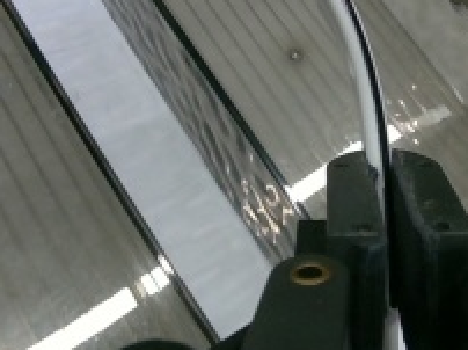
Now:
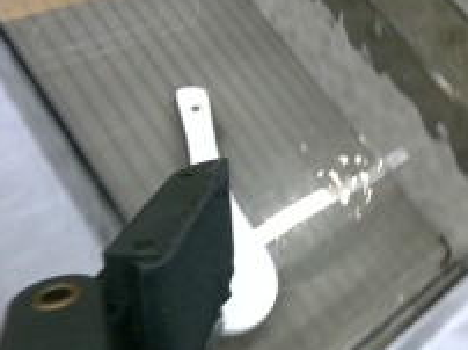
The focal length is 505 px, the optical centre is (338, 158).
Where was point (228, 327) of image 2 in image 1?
hidden
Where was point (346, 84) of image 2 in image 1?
[420, 10]
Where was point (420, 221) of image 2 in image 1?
out of view
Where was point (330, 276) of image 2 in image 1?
hidden
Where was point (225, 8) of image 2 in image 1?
out of view
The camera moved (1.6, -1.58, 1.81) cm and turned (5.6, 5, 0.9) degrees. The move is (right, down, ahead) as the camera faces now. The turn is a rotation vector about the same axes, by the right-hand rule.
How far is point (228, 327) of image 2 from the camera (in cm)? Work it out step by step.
In image 1: hidden, so can't triangulate
Depth ≈ 19.7 cm
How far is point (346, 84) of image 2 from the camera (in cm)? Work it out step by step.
In image 1: (420, 10)
Lens distortion: small
With the camera's turn undone = (420, 10) rotated by (-5.6, -5, -0.9) degrees = (372, 63)
Shift in x = 372 - 346 = 26 px
Pixels from centre = 372 - 338 = 34 px
Depth = (focal length × move right - pixels from centre × move ahead) / shift = (505 × 1.6 - 34 × 1.81) / 26 = (808 - 61.54) / 26 = 746.46 / 26 = 28.7 cm
